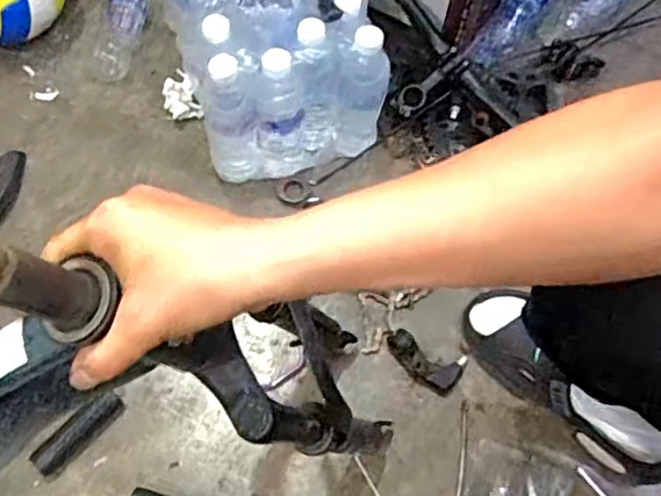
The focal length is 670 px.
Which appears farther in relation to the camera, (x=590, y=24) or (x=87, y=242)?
(x=590, y=24)

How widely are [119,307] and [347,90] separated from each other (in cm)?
57.7

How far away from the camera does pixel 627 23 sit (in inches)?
42.57

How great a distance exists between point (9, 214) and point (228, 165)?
1.045 ft

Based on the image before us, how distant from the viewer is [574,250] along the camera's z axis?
0.314m

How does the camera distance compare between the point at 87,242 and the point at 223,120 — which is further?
the point at 223,120

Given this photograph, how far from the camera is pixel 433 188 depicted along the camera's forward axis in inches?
12.96

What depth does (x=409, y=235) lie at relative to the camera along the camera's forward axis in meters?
0.321

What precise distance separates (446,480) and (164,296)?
1.848 ft

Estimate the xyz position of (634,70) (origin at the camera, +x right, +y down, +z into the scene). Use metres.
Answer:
(0.464, -0.274, 1.077)

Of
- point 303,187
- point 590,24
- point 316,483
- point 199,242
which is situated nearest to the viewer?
point 199,242

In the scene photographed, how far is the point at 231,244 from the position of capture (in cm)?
33.0

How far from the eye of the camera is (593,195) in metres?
0.305

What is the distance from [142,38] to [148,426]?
1.962 ft

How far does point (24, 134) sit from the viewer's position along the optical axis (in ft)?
3.179

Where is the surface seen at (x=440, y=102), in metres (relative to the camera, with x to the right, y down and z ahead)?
(0.152, -0.203, 0.955)

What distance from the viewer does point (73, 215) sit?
0.924m

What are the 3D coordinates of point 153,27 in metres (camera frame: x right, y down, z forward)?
(-0.293, -0.366, 1.087)

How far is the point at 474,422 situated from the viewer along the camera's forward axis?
2.684 feet

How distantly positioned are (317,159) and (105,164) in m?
0.310

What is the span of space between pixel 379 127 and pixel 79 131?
0.444m

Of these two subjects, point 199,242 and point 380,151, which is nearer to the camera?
point 199,242

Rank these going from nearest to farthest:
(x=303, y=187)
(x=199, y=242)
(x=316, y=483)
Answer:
(x=199, y=242)
(x=316, y=483)
(x=303, y=187)
